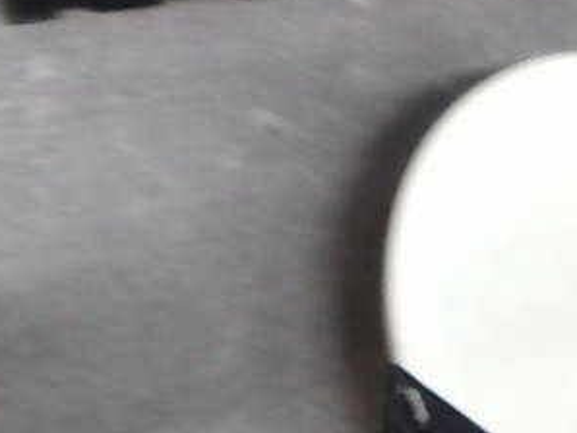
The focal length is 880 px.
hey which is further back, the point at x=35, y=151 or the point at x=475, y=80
point at x=475, y=80
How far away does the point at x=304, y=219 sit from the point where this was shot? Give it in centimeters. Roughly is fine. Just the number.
29
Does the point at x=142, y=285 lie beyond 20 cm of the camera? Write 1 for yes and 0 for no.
1
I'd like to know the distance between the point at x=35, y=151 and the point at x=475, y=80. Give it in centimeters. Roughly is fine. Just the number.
17
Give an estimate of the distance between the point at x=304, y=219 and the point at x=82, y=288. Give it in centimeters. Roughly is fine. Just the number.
8
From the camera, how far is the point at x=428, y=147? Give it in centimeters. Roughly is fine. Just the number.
29
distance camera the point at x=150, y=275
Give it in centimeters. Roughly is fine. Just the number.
27
